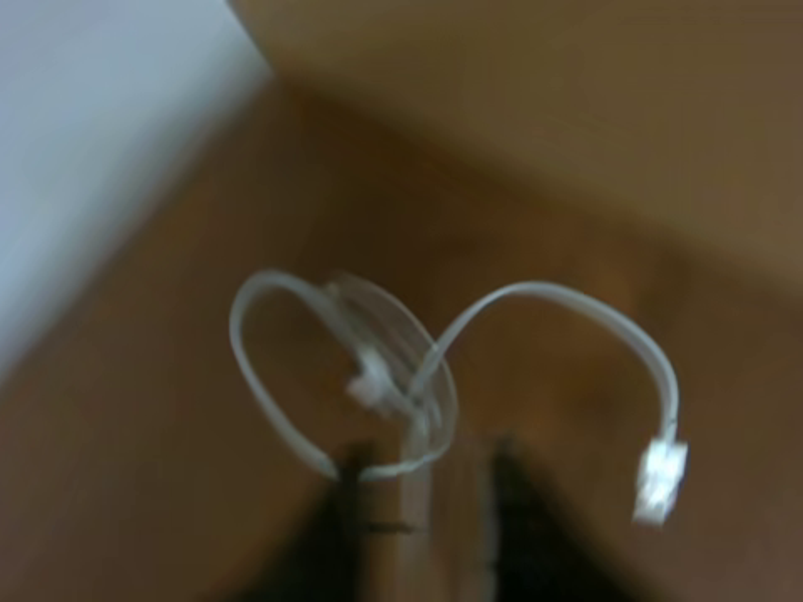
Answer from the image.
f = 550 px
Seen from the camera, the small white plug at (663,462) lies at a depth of 279 mm.
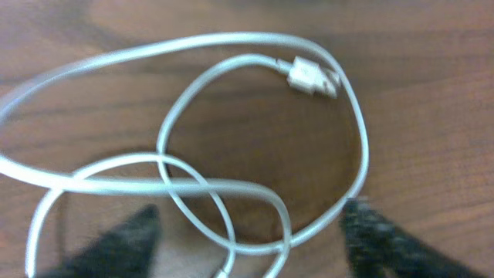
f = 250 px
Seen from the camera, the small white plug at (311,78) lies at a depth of 137 mm.
